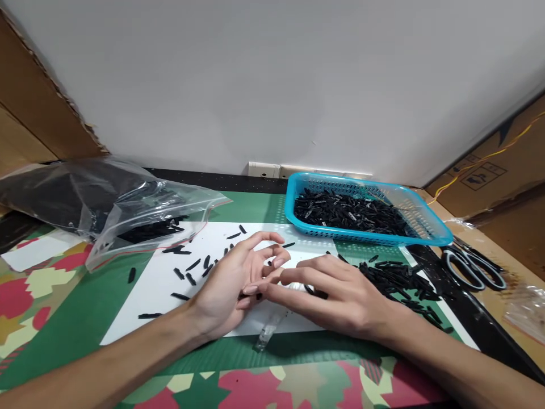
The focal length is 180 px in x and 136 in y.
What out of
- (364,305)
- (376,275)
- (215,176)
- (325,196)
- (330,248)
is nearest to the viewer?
(364,305)

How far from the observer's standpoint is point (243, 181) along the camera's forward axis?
48.4 centimetres

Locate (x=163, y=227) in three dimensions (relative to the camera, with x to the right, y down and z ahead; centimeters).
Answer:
(-18.6, 5.1, 32.5)

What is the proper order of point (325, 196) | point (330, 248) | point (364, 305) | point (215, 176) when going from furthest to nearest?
point (215, 176) → point (325, 196) → point (330, 248) → point (364, 305)

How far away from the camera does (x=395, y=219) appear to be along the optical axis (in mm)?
372

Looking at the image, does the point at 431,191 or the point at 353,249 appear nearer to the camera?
the point at 353,249

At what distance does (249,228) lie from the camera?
1.123ft

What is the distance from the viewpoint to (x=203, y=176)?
483 millimetres

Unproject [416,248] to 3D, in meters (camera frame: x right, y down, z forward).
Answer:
(0.290, 0.117, 0.350)

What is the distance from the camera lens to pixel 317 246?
1.079 ft

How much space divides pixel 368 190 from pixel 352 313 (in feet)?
1.23

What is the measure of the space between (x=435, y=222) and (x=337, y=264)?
281 millimetres

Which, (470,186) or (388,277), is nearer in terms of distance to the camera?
(388,277)

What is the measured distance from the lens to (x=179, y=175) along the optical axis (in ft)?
1.58

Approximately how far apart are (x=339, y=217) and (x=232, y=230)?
0.654ft

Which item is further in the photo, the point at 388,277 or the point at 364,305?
the point at 388,277

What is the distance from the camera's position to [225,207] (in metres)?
0.39

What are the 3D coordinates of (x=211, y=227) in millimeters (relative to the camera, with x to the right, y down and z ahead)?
(-109, 56, 338)

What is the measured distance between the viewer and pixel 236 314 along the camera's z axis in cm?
19.4

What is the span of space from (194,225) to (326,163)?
1.221ft

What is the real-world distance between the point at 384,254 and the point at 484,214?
0.30 m

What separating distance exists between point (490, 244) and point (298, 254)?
433mm

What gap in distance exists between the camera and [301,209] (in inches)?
14.32
